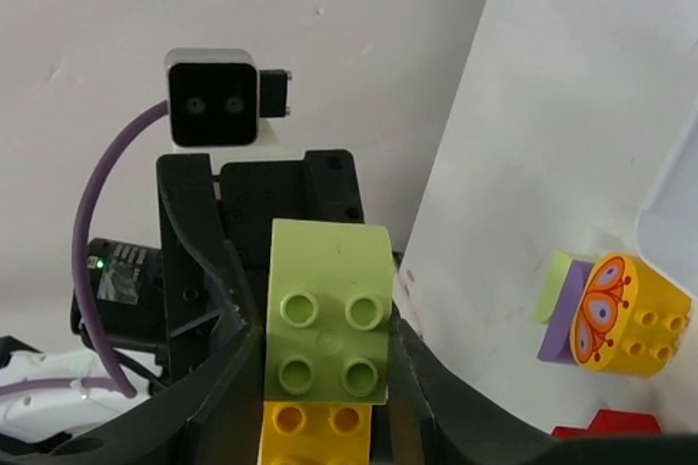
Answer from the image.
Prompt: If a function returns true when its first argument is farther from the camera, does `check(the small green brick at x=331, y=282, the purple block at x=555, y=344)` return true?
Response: no

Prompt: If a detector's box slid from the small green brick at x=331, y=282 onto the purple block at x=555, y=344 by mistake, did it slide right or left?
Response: right

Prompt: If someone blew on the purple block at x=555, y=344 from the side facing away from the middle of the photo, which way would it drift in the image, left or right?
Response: left

